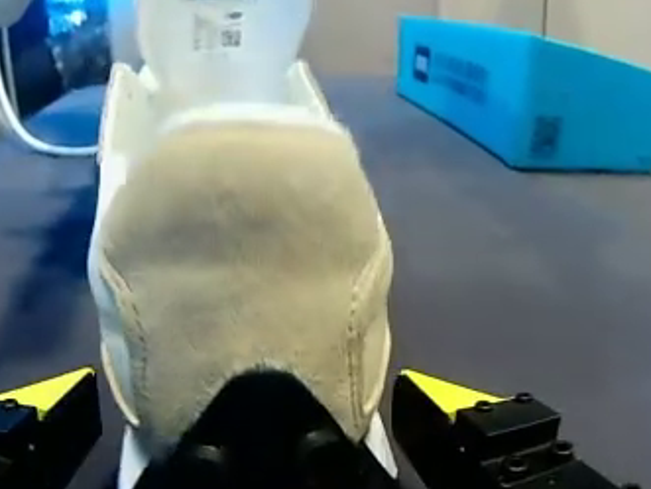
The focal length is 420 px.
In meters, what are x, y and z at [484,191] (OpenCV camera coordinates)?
(0.143, -0.045, 0.347)

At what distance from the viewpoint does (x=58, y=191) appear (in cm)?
30.5

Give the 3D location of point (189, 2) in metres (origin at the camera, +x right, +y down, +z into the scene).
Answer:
(-0.050, -0.097, 0.138)

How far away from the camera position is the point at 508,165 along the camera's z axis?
1.355 feet

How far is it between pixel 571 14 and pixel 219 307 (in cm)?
250.4

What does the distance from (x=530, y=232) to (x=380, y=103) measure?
1.321ft

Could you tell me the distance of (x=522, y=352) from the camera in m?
0.186

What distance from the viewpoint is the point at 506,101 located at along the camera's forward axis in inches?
15.64

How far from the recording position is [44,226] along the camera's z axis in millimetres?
253

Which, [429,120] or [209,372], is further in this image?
[429,120]

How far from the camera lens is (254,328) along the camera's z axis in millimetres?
81

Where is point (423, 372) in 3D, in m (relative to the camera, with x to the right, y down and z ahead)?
(0.045, 0.056, 0.175)

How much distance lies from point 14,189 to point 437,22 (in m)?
0.559

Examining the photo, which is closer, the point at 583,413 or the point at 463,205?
the point at 583,413

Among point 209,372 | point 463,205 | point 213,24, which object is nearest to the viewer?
point 209,372

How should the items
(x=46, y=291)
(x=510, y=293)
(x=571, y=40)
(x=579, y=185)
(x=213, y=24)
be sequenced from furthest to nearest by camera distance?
(x=571, y=40), (x=579, y=185), (x=510, y=293), (x=46, y=291), (x=213, y=24)

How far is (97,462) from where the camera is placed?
0.392ft

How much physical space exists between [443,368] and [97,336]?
0.534 ft

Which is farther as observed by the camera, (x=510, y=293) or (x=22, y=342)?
(x=510, y=293)

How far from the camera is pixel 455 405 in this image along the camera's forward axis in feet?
0.287

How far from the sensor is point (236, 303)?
0.080 metres

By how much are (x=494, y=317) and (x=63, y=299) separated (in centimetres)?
23.3

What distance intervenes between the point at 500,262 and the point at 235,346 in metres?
0.218
